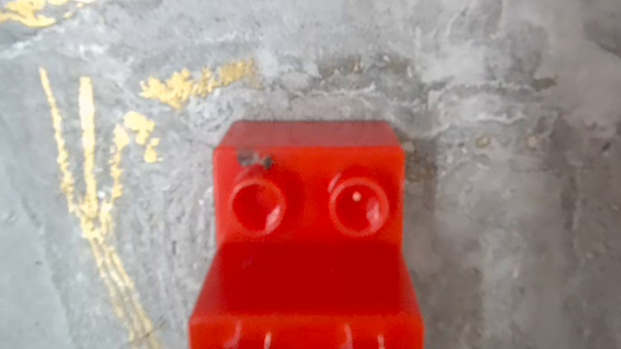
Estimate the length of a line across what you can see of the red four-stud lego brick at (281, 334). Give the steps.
Actual span: about 3.2 cm
Opposite edges: (190, 334), (423, 334)
Span in pixels = 423 - 190 = 233 px
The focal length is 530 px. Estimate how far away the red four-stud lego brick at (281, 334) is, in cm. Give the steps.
Depth = focal length * actual span / span in pixels = 530 * 3.2 / 233 = 7.3 cm
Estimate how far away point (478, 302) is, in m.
0.109
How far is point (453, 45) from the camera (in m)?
0.099
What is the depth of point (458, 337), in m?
0.111
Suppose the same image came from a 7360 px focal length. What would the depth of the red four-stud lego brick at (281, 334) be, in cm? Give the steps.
Depth = focal length * actual span / span in pixels = 7360 * 3.2 / 233 = 101.1 cm
